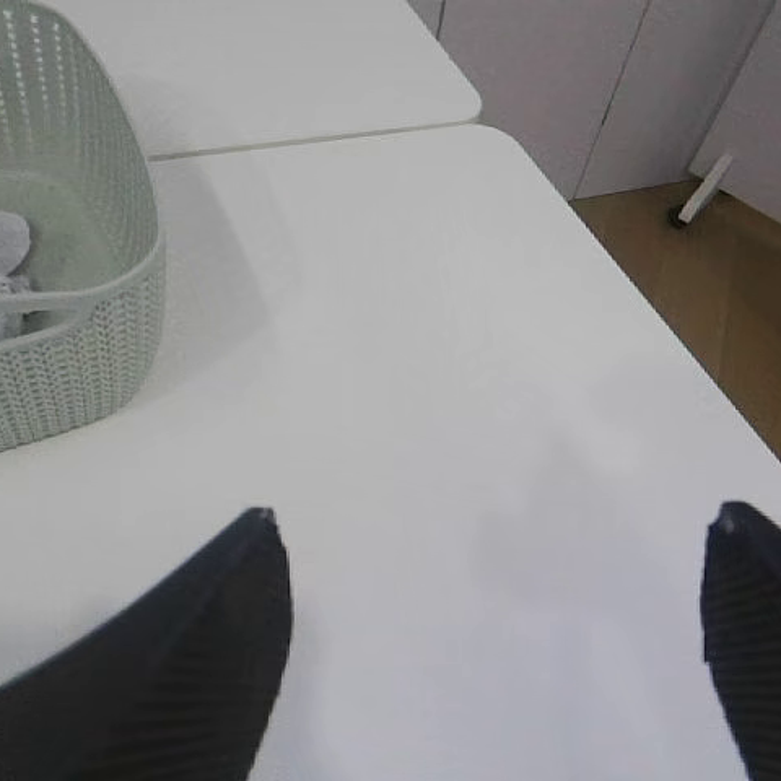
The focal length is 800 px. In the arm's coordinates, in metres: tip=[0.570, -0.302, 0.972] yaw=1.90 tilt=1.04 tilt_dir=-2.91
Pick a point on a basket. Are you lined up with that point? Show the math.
Basket: pixel (62, 163)
Going straight down, the gripper lands at: (389, 758)
Offset right in the picture ≈ -0.191 m
Offset up in the picture ≈ 0.289 m
Picture right, in the arm's axes = (cos(yaw), sin(yaw)) = (cos(1.90), sin(1.90)) = (-0.323, 0.946)
Picture up, in the arm's axes = (-sin(yaw), cos(yaw)) = (-0.946, -0.323)
Move = offset right × picture right + offset up × picture up = -0.191 × (-0.323, 0.946) + 0.289 × (-0.946, -0.323) = (-0.212, -0.274) m
Target = tip + move = (0.570, -0.302) + (-0.212, -0.274) = (0.358, -0.576) m
Length of the move = √((-0.212)² + (-0.274)²) = 0.346 m
Lined up (within 0.02 m)? 0.346 ≥ 0.02, so no
